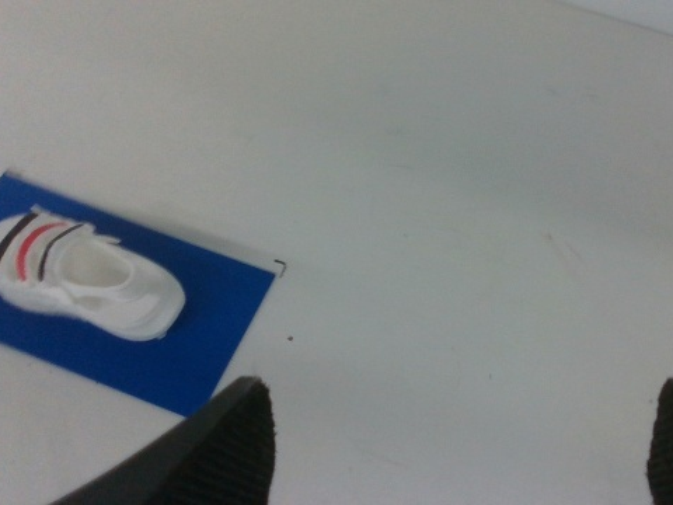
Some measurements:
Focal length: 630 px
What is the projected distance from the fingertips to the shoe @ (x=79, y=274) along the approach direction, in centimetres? 23.9
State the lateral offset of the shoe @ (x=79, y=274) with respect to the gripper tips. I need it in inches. left: 8.2
